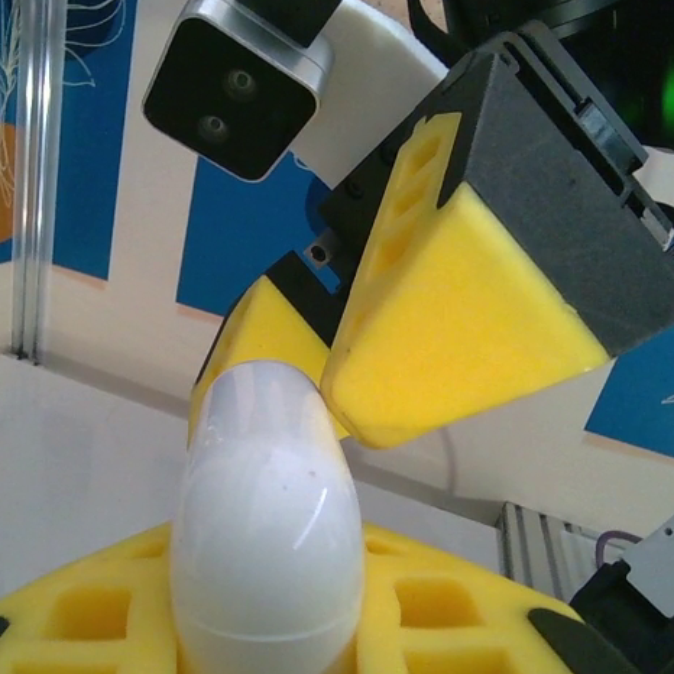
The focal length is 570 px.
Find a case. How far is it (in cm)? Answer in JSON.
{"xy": [265, 532], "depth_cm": 5.5}
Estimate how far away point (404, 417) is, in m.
0.087
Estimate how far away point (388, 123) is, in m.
0.155
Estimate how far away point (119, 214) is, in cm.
78.3
